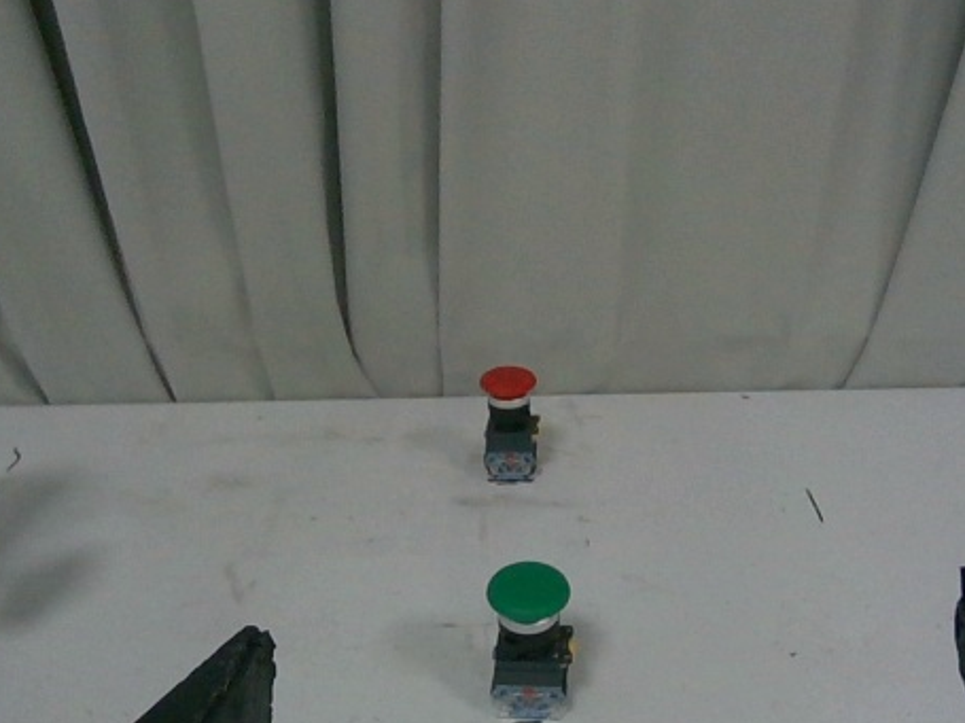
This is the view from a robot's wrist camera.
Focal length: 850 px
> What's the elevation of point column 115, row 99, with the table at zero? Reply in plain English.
Its height is 25.1 centimeters.
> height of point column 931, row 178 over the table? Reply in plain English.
Its height is 18.4 centimeters.
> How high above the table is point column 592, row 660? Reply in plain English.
It's 0.0 centimeters up.
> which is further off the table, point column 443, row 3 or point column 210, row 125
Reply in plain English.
It's point column 443, row 3.
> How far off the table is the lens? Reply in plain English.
It's 33.5 centimeters up.
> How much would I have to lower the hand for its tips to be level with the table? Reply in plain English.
I'd estimate 26.4 centimeters.
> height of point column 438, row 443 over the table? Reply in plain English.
Its height is 0.0 centimeters.
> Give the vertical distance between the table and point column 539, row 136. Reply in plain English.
Its height is 21.6 centimeters.
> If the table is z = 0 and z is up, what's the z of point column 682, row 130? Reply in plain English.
It's 21.7 centimeters up.
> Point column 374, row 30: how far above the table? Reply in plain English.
Its height is 28.6 centimeters.
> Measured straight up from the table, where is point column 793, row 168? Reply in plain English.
It's 19.0 centimeters up.
